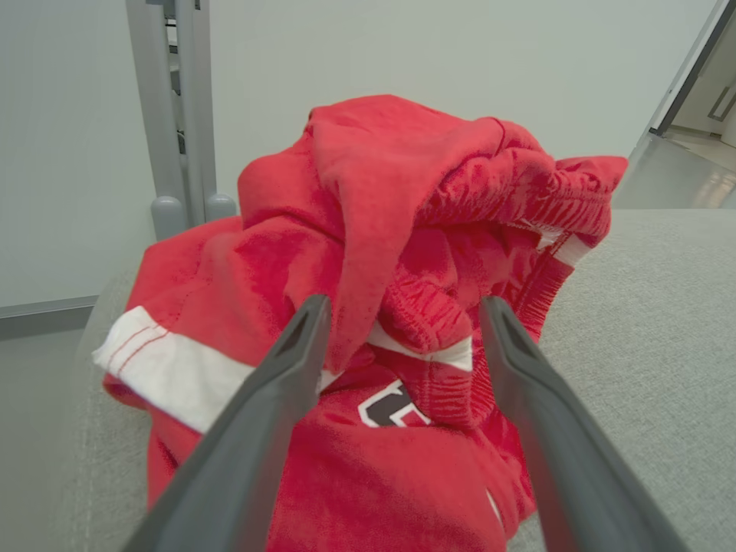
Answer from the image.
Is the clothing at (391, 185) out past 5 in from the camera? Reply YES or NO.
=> NO
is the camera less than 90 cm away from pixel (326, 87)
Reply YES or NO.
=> YES
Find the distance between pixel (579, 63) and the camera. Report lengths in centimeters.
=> 61.3 cm
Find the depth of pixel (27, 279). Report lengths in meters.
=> 0.504 m
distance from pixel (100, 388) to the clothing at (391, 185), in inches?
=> 7.3 in
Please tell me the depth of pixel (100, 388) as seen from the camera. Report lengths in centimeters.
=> 19.2 cm
